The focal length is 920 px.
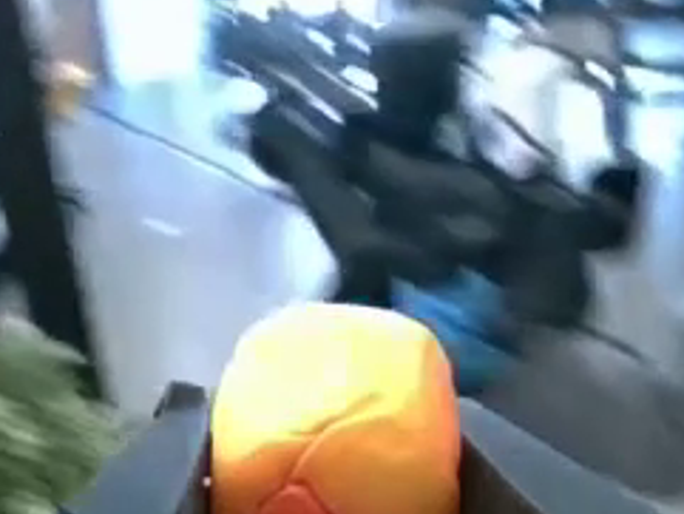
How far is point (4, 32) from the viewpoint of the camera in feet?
1.640

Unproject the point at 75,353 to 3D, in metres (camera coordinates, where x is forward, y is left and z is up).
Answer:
(0.512, 0.153, -0.055)

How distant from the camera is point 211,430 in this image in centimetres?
9.5

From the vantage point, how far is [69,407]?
17.96 inches

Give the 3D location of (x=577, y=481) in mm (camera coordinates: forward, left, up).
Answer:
(84, -21, -20)

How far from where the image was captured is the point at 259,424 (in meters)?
0.089

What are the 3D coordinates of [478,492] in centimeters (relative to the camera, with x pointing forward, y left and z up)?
(9.1, -1.3, -2.3)

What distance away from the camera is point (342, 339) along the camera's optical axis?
9.6cm

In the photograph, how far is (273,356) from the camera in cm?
9.6

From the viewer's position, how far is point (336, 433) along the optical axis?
8.7 cm

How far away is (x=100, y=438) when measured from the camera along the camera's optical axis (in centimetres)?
45.8

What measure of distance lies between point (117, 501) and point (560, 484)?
0.127 feet

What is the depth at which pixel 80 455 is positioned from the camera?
0.440m
